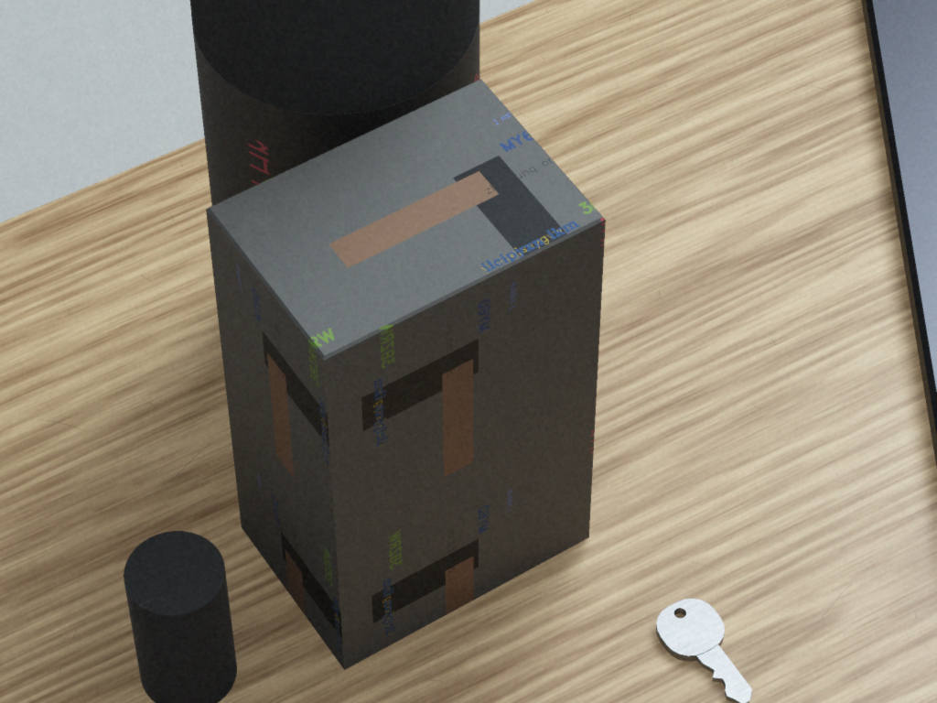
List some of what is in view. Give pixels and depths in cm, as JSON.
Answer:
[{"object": "cylinder", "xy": [181, 619], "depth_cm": 88.5}]

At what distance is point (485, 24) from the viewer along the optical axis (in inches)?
43.78

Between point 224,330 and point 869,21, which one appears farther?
point 869,21

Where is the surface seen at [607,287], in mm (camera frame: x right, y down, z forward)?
(49, -22, 1033)

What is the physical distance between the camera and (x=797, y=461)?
38.84 inches

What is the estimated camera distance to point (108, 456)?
0.989m

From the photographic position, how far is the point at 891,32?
3.583 feet

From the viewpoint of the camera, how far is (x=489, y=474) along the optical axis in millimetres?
903

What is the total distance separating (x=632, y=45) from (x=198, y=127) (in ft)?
3.878

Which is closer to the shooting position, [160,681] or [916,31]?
[160,681]

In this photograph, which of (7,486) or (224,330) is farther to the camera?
(7,486)

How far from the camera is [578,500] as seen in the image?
0.945 metres

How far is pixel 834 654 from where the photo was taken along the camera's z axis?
0.940 metres

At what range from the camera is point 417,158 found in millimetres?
854

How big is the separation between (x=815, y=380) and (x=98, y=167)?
1.294 meters

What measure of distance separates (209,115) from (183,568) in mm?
140

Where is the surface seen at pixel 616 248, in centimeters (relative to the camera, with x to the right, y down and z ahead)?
(5.2, -3.6, 104.4)

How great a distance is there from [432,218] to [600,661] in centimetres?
17.6
